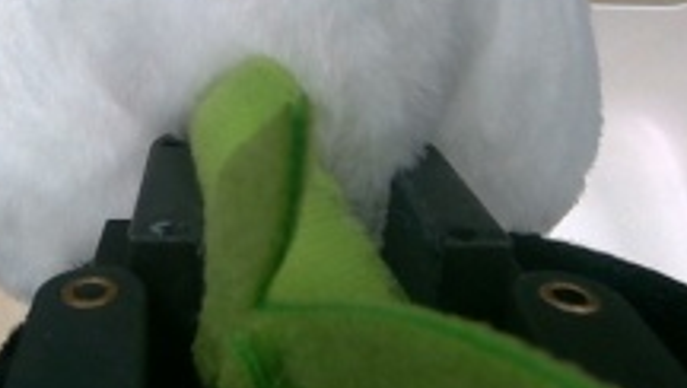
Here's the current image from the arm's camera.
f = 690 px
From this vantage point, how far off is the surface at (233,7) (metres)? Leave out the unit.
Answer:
0.08
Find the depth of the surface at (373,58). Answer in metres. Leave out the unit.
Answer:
0.09
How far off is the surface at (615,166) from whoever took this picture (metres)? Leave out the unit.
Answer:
0.37
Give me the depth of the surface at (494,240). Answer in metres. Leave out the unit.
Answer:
0.08
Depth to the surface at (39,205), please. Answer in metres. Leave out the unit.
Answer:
0.10
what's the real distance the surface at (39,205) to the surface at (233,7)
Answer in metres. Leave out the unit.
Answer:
0.04
